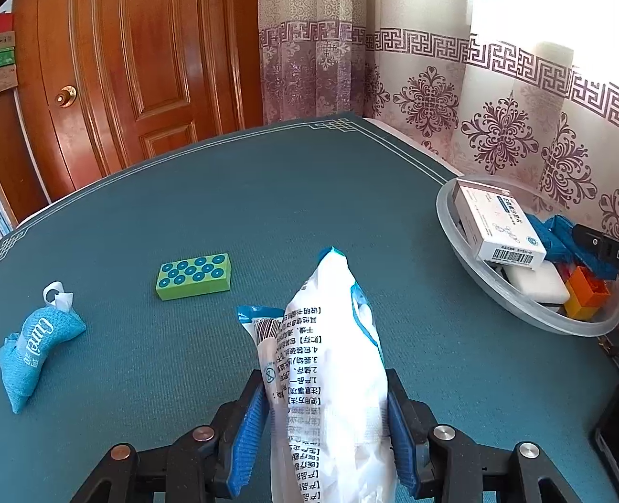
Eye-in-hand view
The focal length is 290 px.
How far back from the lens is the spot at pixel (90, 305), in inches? 8.5 inches
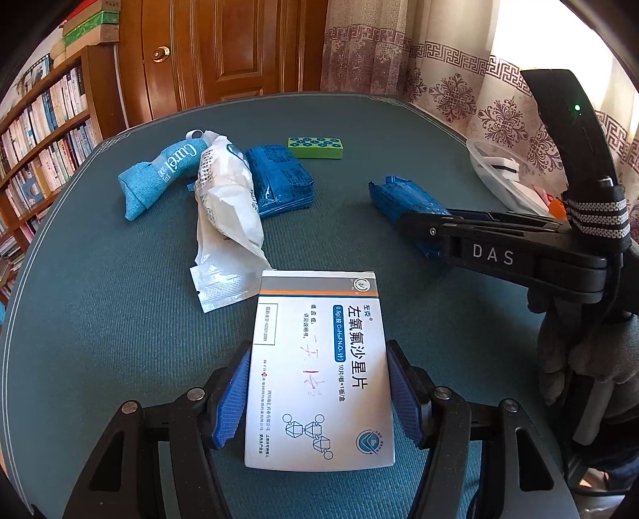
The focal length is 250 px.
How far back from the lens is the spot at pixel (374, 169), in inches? 9.6 inches
